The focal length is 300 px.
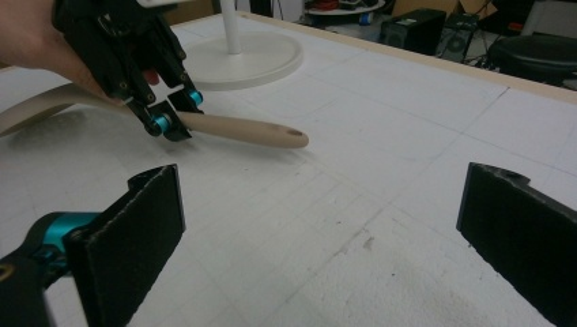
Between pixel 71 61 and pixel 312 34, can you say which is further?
pixel 312 34

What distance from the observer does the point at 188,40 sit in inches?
21.58

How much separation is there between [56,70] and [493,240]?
11.37 inches

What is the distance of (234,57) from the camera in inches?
17.13

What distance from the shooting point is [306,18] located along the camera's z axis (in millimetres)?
2805

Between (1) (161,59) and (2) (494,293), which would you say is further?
(1) (161,59)

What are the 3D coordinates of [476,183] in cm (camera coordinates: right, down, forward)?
(5.4, 0.6, 8.4)

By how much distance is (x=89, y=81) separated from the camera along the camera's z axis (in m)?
0.228

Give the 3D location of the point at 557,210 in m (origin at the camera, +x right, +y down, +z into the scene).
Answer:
(0.058, 0.010, 0.063)

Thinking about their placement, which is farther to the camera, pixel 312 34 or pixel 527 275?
pixel 312 34

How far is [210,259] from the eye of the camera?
19.1 centimetres

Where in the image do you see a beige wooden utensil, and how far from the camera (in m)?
(252, 130), 0.254 m

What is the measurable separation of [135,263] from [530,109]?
383 millimetres

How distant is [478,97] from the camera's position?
332mm

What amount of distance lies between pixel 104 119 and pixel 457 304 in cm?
37.6

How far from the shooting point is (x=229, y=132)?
10.26 inches

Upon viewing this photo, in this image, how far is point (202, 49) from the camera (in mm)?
471
